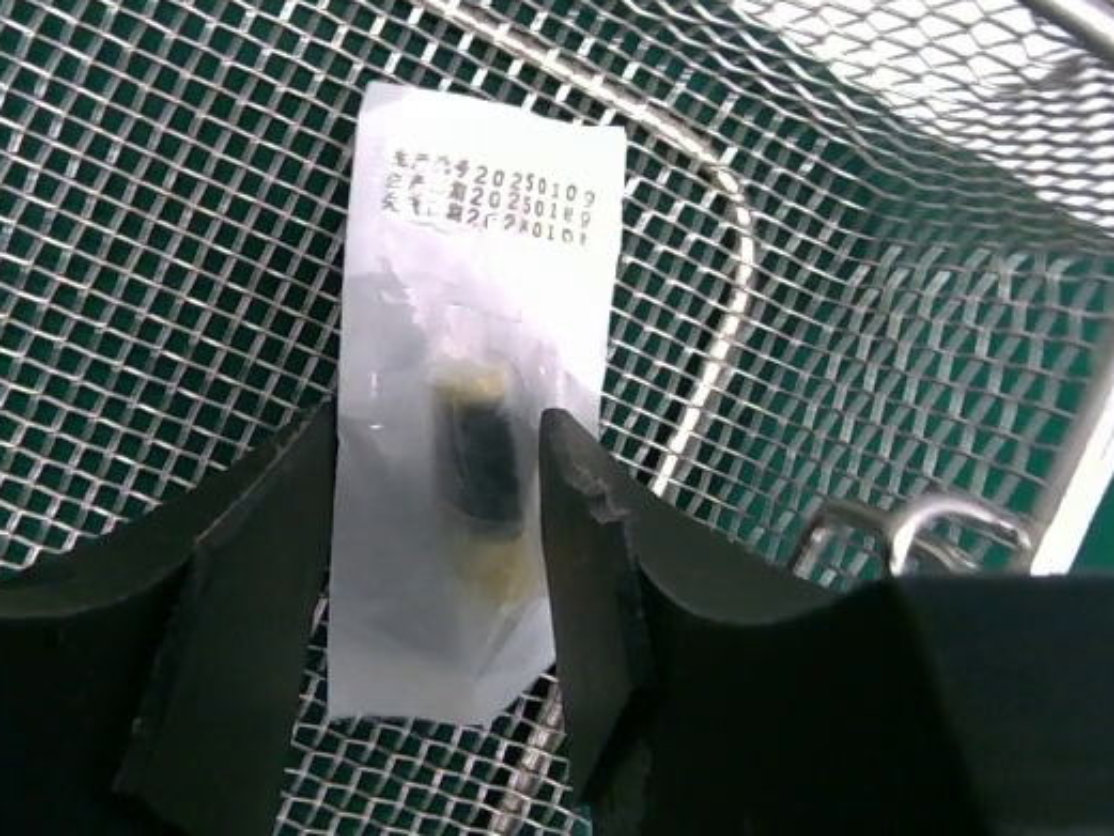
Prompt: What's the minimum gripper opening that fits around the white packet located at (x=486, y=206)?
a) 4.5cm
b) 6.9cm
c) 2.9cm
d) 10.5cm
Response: a) 4.5cm

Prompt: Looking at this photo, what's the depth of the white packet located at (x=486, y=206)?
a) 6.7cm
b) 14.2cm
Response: b) 14.2cm

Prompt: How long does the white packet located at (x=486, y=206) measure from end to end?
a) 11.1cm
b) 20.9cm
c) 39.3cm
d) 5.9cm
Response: a) 11.1cm

